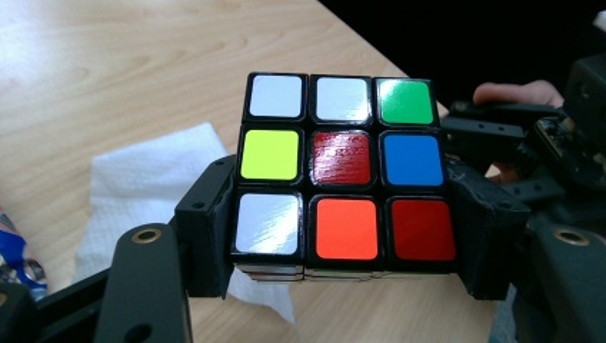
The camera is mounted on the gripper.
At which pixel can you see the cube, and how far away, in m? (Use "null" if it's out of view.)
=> [343, 175], 0.087 meters
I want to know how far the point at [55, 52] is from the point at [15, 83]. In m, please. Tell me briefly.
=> Just about 0.042 meters.
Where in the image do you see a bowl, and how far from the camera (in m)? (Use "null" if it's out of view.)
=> null
